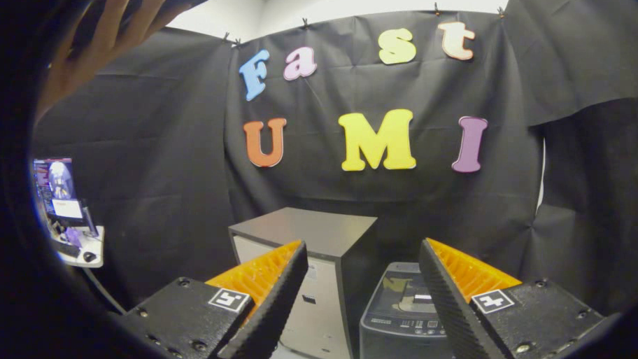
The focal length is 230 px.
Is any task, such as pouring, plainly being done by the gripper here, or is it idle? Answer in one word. Idle
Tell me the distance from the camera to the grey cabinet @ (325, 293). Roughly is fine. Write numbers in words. Fifty-four centimetres
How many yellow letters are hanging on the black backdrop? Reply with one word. Two
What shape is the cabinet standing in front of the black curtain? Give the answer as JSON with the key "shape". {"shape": "rectangular box"}
